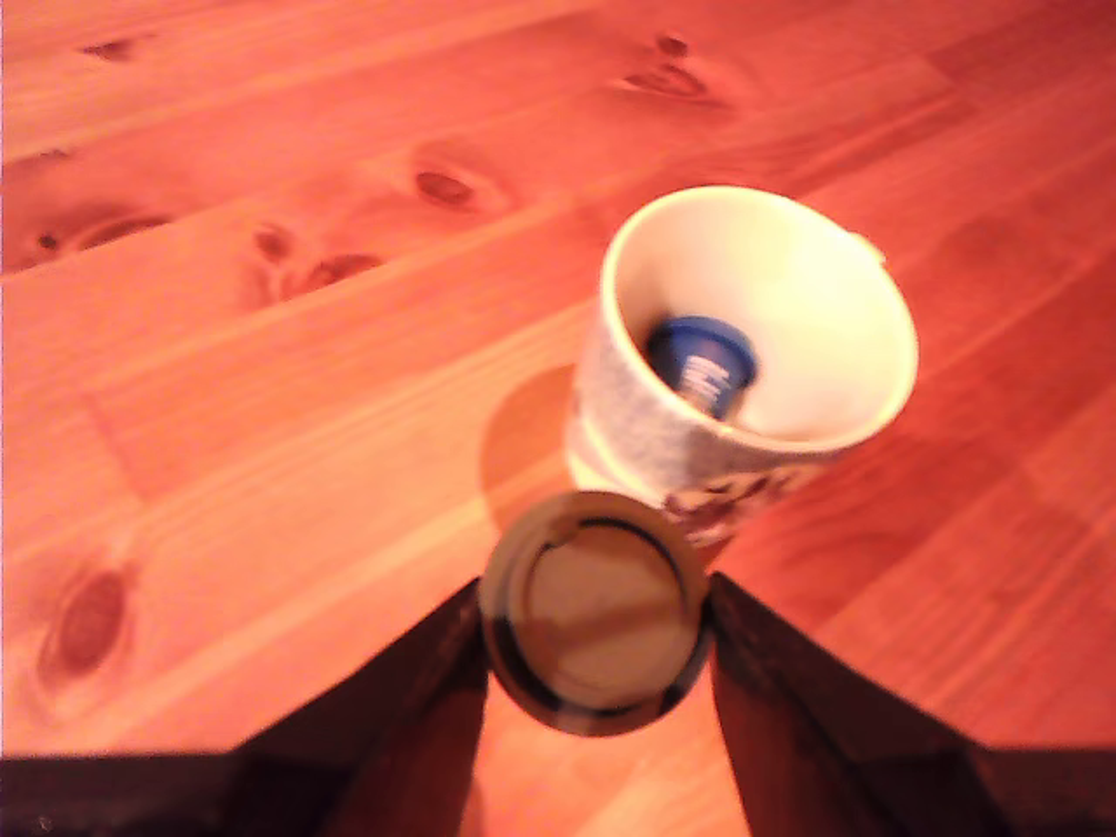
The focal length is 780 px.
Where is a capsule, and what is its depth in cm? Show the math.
Position in the image: (593, 607)
Edge pixels: (590, 491), (599, 735)
Apparent size = sqrt((599 - 590)**2 + (735 - 491)**2) = 244 px
Actual size ~ 3.5 cm
Depth = focal length * actual size / apparent size = 780 * 3.5 / 244 = 11.2 cm
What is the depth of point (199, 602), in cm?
21.7
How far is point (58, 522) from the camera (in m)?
0.219
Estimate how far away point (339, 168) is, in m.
0.300
